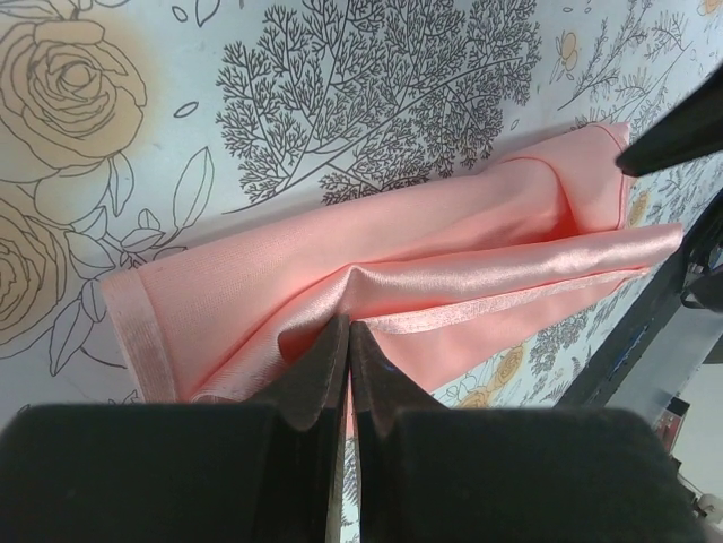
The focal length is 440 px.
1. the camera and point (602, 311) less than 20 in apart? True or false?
True
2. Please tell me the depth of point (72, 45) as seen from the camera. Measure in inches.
Roughly 3.2 in
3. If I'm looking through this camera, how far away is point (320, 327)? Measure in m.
Roughly 0.133 m
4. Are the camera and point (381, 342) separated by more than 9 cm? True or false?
True
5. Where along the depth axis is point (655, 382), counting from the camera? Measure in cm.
Roughly 61.2 cm
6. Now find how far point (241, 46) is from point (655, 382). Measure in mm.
Roughly 710 mm
